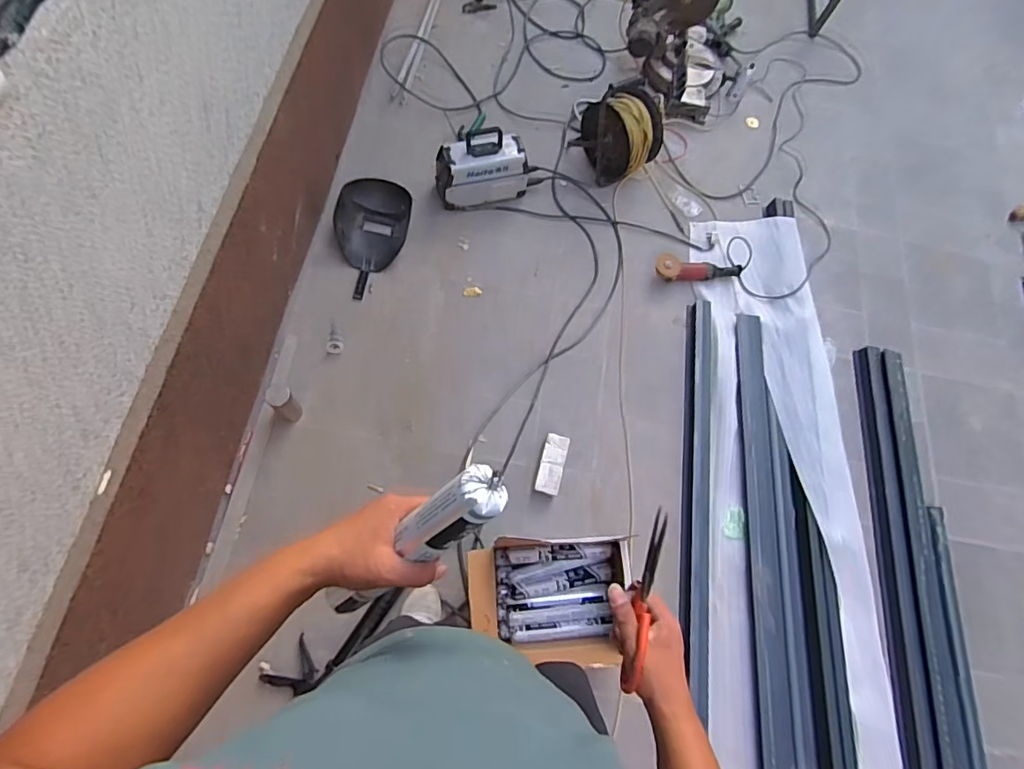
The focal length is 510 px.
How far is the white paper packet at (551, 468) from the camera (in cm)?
157.8
